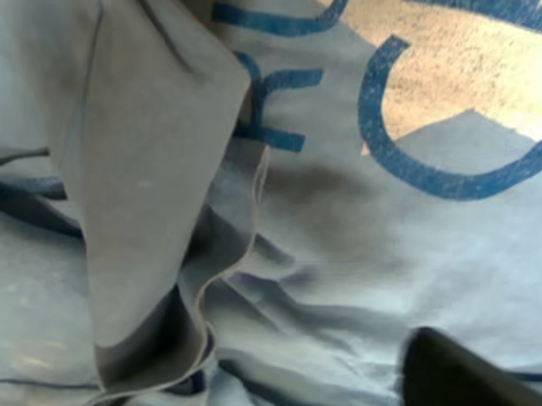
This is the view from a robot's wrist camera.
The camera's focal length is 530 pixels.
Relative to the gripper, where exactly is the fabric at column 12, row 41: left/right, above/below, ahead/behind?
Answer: Go 4.8 cm to the left, 3.8 cm up and 7.1 cm forward.
